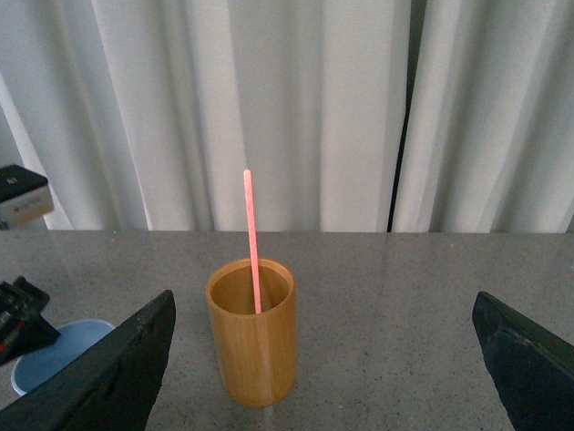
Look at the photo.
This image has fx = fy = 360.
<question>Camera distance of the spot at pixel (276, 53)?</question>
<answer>Looking through the camera, the spot at pixel (276, 53) is about 0.512 m away.</answer>
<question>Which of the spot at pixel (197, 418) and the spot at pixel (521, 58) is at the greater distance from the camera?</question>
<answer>Out of the spot at pixel (197, 418) and the spot at pixel (521, 58), the one further from the camera is the spot at pixel (521, 58).</answer>
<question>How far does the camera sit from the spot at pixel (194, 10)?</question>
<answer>Relative to the camera, the spot at pixel (194, 10) sits at a depth of 0.484 m.</answer>
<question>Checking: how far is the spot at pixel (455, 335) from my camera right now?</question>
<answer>The camera is separated from the spot at pixel (455, 335) by 0.436 m.</answer>
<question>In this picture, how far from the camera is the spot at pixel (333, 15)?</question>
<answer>The spot at pixel (333, 15) has a depth from the camera of 0.479 m.</answer>
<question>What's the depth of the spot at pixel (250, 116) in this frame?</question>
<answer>From the look of it, the spot at pixel (250, 116) is 0.542 m from the camera.</answer>
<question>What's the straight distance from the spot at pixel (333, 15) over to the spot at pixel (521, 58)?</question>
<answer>In the real scene, the spot at pixel (333, 15) and the spot at pixel (521, 58) are separated by 0.263 m, point to point.</answer>
